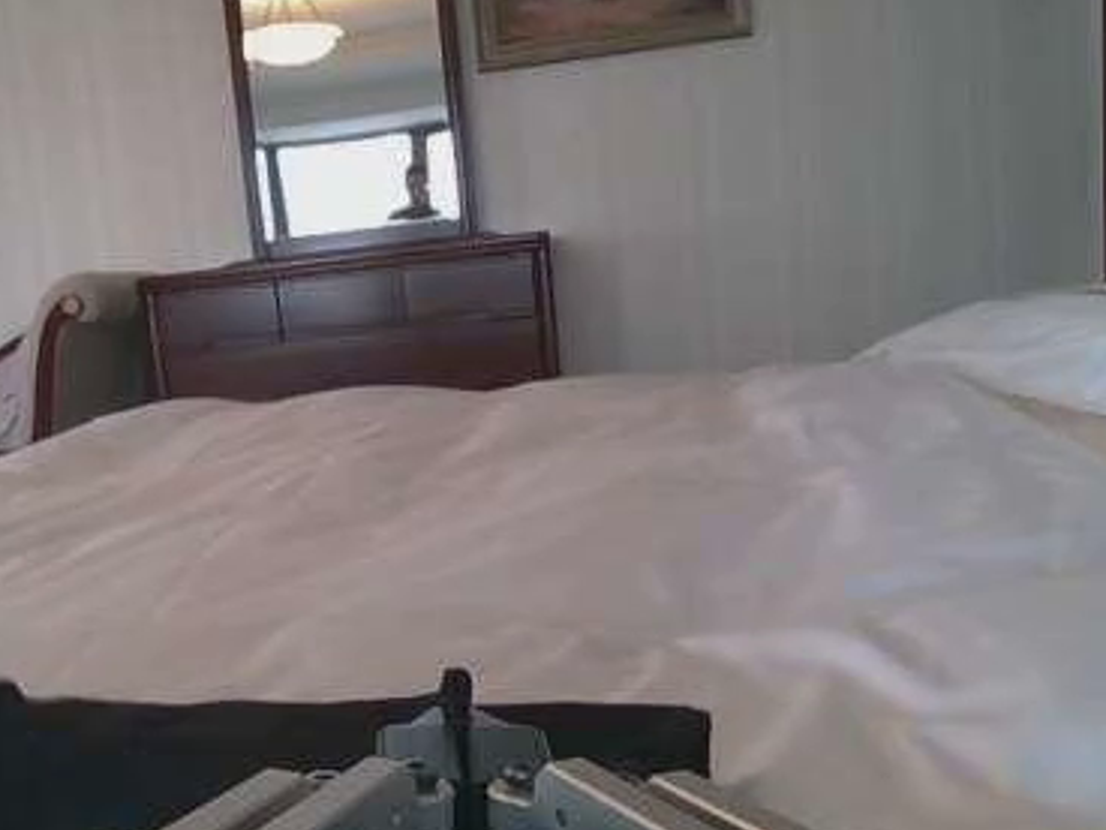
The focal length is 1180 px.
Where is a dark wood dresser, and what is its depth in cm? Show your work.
Position in the image: (434, 314)
Endpoints: (150, 351), (550, 304)
Span in the image = sqrt((550 - 150)^2 + (351 - 304)^2) = 403 px
Real span ≈ 114.3 cm
Distance = focal length * real span / span in the image = 1180 * 114.3 / 403 = 334.7 cm
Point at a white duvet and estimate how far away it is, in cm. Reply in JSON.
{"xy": [984, 617], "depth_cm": 49.6}
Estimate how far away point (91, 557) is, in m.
0.772
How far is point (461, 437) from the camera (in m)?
1.157
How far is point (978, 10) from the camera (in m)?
3.306
